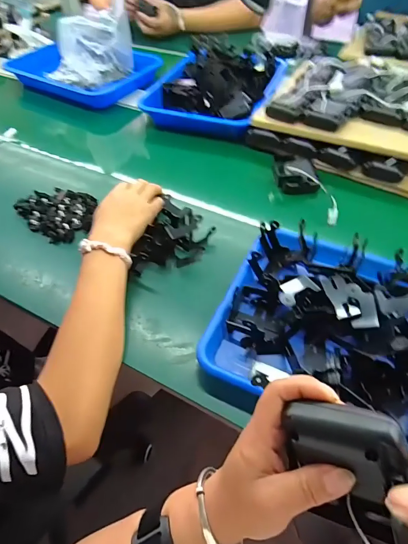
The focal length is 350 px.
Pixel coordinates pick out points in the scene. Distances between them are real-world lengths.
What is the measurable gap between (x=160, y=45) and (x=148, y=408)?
1143mm

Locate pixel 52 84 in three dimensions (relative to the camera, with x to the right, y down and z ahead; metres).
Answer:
(-0.381, -0.473, 0.879)

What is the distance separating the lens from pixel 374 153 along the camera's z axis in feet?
2.006

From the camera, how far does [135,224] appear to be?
497 millimetres

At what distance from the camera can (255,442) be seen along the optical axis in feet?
0.769

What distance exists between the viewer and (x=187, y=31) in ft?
3.591

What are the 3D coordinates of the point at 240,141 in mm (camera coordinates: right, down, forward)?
(77, -276, 740)

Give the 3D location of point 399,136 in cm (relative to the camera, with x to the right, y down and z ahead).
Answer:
(34.9, -24.1, 62.1)

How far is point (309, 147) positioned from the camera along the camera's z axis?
649 mm

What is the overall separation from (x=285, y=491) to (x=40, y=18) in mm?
1464

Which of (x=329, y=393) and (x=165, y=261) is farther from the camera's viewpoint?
(x=165, y=261)

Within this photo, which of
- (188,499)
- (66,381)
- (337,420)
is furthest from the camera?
(66,381)

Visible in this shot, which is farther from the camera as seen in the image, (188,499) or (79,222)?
(79,222)

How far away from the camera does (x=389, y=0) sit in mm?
1175

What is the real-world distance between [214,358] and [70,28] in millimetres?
767

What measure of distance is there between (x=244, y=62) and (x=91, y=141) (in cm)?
44.7

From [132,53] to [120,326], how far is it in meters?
0.786

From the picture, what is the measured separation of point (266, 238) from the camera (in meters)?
0.499

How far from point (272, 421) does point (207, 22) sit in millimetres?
1221

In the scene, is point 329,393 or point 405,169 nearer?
point 329,393

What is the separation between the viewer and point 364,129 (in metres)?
0.636

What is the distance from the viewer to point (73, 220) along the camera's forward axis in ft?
1.826

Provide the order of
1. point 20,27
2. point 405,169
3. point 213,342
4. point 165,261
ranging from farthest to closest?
point 20,27 > point 405,169 > point 165,261 > point 213,342
